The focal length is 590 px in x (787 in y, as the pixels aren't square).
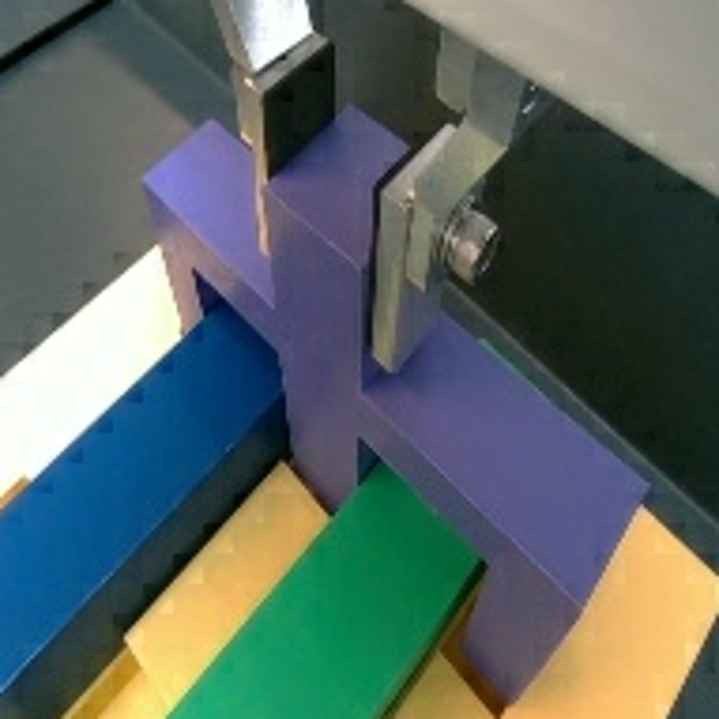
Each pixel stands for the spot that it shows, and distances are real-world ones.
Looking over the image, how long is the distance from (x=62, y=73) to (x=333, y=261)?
0.35 m

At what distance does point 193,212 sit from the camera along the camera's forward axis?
0.597 ft

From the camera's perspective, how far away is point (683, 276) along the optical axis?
24.6cm

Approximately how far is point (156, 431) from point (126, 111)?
257 millimetres

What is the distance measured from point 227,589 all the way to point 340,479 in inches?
1.80

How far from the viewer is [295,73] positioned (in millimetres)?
132

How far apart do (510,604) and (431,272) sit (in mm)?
71

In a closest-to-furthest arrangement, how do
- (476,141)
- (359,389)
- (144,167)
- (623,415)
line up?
(476,141) → (359,389) → (623,415) → (144,167)

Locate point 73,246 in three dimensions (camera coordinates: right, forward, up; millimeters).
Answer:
(-163, 325, 49)

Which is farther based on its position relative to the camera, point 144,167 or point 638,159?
point 144,167

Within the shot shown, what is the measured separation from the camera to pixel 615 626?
191 millimetres

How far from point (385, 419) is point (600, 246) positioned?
0.16 m

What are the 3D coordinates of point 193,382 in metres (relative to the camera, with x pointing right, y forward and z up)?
(-0.055, 0.191, -0.006)

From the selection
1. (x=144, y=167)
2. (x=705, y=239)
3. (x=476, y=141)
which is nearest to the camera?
(x=476, y=141)

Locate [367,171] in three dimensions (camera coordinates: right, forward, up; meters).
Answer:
(0.002, 0.139, 0.033)

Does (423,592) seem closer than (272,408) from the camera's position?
Yes

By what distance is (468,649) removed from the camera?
18.3 centimetres

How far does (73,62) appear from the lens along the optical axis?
0.40 metres

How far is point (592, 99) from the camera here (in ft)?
0.24

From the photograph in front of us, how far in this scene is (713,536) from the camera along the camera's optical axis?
0.873 ft

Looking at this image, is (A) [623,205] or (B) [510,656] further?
(A) [623,205]

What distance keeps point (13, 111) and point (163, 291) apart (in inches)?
8.70

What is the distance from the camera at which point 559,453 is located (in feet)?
0.48
